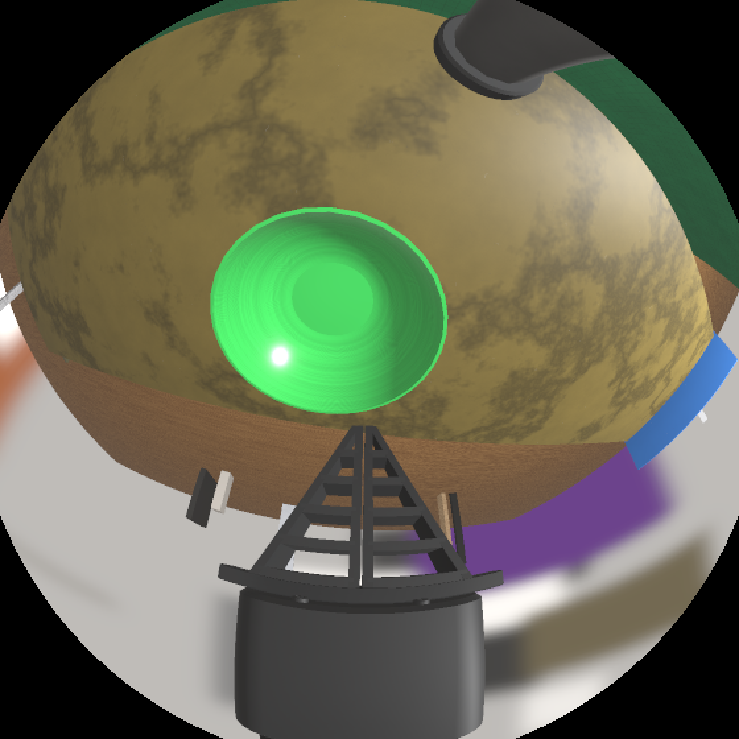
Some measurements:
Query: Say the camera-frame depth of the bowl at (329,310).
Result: 23.2 cm
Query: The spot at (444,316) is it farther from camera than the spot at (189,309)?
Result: no
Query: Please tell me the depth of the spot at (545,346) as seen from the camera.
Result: 26.1 cm
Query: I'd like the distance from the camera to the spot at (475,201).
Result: 16.0 cm
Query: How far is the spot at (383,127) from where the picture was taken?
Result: 12.2 cm
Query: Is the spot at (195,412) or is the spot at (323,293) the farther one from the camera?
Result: the spot at (195,412)
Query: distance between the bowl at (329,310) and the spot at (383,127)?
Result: 17.4 cm
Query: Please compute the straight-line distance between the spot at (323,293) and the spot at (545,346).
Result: 27.5 cm
